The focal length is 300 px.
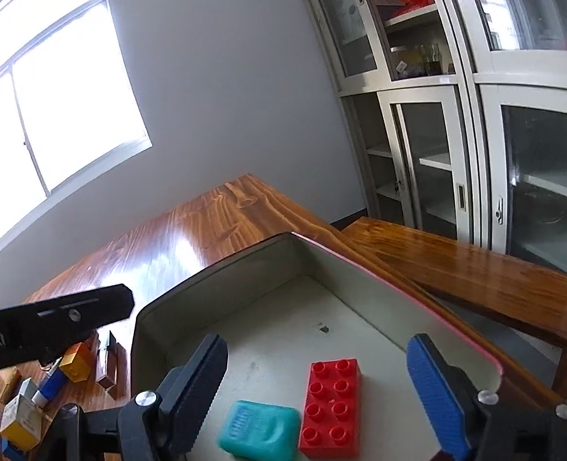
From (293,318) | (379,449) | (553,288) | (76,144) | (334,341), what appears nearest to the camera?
(379,449)

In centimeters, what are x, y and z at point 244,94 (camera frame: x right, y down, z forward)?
(-20.1, -66.5, 133.9)

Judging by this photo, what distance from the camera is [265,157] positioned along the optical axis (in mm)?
1466

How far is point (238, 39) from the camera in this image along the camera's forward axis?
123.5 centimetres

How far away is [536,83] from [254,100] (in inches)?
47.22

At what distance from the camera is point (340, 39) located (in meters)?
1.255

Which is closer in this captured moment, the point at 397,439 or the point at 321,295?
the point at 397,439

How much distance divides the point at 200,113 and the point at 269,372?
4.422 ft

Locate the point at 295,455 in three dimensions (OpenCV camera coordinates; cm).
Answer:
(0.4, 13.6, 14.3)

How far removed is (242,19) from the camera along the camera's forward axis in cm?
120.3

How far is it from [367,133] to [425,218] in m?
0.581

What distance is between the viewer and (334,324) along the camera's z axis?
0.778 feet

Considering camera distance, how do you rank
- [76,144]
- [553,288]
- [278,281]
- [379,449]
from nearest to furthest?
[379,449]
[278,281]
[553,288]
[76,144]

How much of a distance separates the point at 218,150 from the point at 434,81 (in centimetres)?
99.9

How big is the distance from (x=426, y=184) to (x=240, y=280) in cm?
118.1

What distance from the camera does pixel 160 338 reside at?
26.4 centimetres

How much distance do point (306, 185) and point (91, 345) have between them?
1.357 m

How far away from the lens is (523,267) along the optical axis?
56.9cm

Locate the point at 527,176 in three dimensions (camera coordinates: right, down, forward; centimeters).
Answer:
(73.7, -19.2, 67.2)

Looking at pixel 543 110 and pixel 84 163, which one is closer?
pixel 543 110

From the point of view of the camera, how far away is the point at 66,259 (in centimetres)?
128.7

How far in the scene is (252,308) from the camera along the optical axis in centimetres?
29.6

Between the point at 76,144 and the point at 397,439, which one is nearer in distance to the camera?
the point at 397,439
